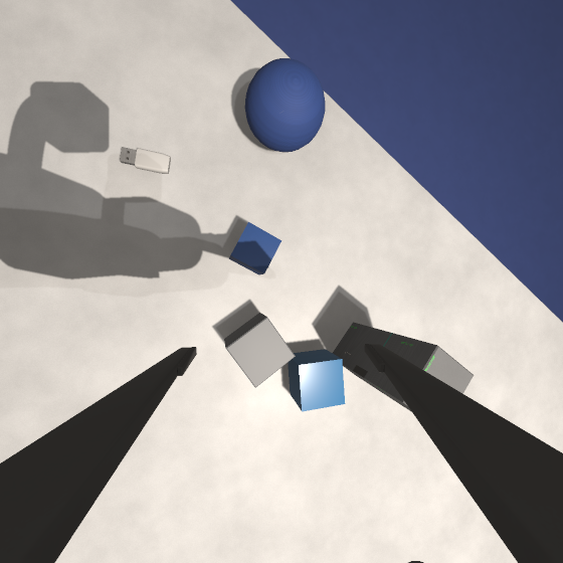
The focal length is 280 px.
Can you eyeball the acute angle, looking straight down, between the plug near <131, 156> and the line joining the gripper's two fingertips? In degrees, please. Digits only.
9
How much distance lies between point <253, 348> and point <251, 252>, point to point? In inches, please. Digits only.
3.0
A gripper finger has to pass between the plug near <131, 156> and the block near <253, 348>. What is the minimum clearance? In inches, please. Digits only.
5.7
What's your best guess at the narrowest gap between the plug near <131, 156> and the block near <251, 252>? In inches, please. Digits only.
3.1
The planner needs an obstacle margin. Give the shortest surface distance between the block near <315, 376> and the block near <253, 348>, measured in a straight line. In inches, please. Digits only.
0.3
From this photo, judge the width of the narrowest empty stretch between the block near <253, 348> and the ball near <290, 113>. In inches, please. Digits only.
5.5
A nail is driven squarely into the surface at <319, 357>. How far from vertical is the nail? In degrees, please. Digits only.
89
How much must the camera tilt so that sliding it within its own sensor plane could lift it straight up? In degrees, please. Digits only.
77
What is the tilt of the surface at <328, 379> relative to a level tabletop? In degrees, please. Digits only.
0
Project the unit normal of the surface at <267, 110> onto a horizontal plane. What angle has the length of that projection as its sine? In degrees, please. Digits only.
50
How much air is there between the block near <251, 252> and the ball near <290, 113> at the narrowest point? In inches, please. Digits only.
2.7
